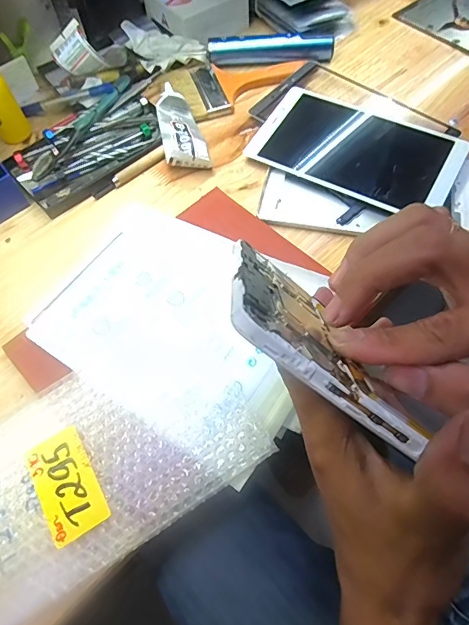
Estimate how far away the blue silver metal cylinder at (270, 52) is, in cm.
51.8
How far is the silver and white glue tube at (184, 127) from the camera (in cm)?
46.1
